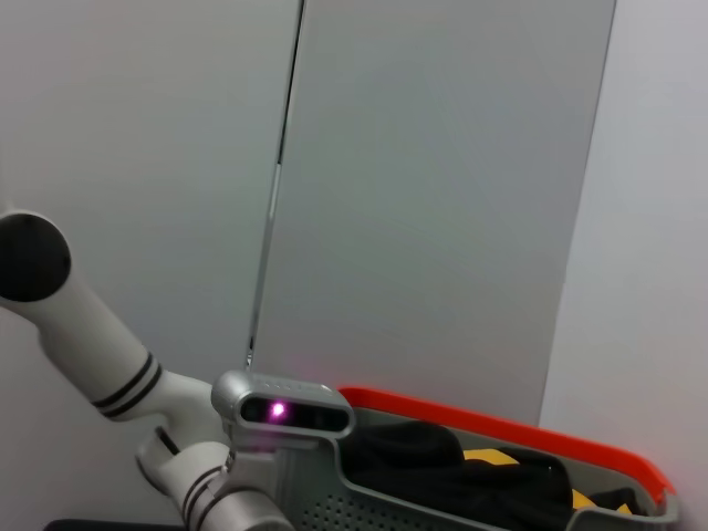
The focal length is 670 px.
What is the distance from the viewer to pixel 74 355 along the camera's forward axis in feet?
1.571

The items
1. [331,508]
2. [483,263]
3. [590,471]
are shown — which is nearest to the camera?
[331,508]

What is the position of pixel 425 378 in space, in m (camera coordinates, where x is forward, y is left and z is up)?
(0.859, -0.082, -0.142)

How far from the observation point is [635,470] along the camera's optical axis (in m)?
0.726

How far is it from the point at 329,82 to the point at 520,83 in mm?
246

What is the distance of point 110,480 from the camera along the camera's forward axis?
78.3 cm

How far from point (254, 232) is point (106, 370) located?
0.335m

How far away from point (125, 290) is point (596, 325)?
563mm

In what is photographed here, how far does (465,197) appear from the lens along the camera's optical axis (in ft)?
2.786

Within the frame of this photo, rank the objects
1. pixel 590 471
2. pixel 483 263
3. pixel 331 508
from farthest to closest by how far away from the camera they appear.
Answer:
pixel 483 263 > pixel 590 471 > pixel 331 508

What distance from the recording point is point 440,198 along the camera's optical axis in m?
0.842

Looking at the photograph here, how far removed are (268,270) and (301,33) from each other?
28.0 centimetres

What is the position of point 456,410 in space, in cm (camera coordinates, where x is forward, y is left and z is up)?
(79.2, -11.2, -16.8)

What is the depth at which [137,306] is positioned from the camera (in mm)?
773

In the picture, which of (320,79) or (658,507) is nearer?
(658,507)

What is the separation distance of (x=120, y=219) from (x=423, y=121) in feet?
1.237

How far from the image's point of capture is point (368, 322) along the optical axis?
836 mm

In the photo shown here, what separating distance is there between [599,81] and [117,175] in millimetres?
611

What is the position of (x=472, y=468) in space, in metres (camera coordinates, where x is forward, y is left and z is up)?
(0.586, -0.097, -0.174)

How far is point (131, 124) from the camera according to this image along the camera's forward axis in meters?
0.755

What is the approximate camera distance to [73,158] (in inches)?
29.32

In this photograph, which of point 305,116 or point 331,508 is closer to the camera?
point 331,508

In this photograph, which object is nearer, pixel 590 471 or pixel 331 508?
pixel 331 508
